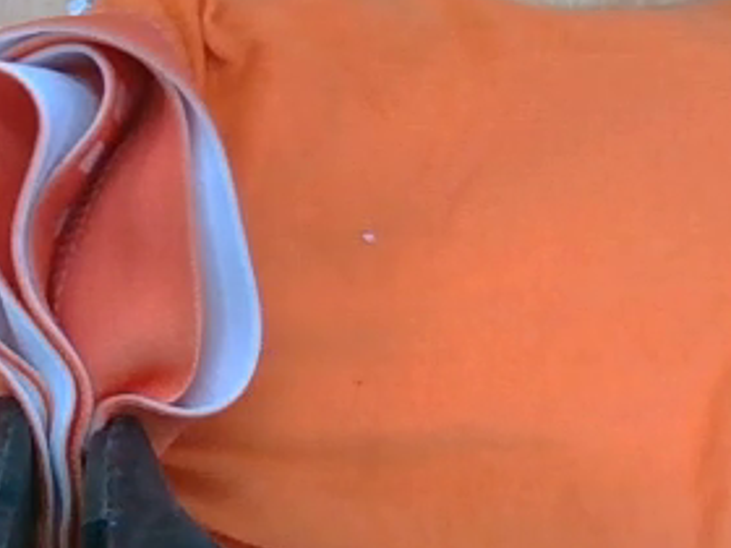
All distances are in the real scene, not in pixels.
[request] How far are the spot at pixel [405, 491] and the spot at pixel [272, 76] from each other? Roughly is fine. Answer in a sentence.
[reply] A straight line from the spot at pixel [405, 491] to the spot at pixel [272, 76] would be 62 mm long.
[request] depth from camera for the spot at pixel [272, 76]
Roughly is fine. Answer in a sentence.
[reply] The range from the camera to the spot at pixel [272, 76] is 159 mm.
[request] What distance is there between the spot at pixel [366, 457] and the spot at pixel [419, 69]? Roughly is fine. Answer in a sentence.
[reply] Between the spot at pixel [366, 457] and the spot at pixel [419, 69], the distance is 56 mm.
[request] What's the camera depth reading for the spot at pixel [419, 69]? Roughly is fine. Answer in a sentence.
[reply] From the viewpoint of this photo, the spot at pixel [419, 69] is 164 mm away.
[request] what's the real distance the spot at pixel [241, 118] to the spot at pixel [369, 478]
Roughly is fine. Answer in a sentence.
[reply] Going straight from the spot at pixel [241, 118] to the spot at pixel [369, 478] covers 55 mm.
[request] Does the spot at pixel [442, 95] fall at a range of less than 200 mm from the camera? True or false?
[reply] True
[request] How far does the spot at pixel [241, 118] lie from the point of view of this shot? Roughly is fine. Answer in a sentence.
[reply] The depth at the spot at pixel [241, 118] is 158 mm.
